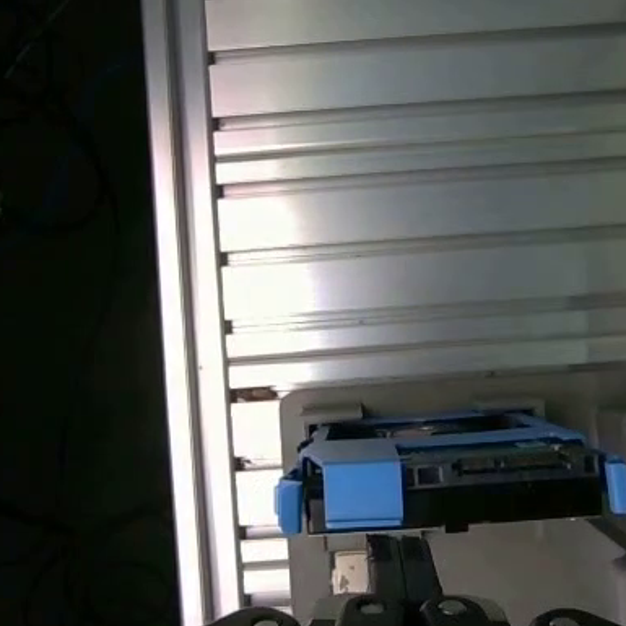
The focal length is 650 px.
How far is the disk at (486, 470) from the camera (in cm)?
21.3
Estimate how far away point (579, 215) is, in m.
0.375
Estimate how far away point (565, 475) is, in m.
0.216
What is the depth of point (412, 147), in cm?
37.7
